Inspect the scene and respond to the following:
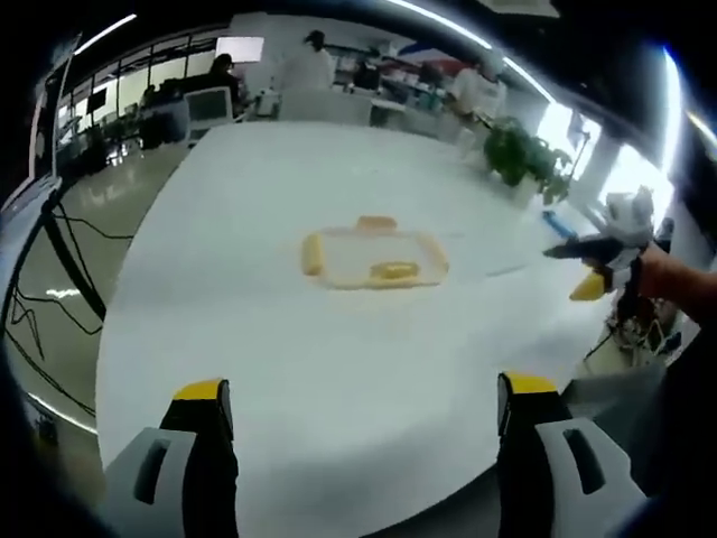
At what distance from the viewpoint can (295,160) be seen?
519 millimetres

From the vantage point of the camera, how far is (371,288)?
0.29m

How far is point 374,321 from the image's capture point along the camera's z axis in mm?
255

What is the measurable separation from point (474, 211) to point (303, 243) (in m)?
0.43

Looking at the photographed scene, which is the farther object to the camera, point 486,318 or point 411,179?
point 411,179

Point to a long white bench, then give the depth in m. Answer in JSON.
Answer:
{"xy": [336, 369], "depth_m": 0.208}

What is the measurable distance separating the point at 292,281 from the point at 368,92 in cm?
435.8

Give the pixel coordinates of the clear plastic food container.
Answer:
[373, 259]

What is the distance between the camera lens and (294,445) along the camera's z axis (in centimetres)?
14.9

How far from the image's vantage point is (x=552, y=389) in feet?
0.22

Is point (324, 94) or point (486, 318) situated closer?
point (486, 318)

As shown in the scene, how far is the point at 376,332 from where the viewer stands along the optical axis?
9.67 inches

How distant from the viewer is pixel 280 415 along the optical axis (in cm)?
16.5

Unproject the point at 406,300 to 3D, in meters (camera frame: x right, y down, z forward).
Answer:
(0.050, 0.038, 0.285)

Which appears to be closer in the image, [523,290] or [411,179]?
[523,290]

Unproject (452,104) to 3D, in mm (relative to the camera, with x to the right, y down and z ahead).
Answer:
(615, -1166, 1304)

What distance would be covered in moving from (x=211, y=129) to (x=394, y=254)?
3.112 feet

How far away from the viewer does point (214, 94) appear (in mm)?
1190

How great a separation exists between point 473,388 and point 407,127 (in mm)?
3577
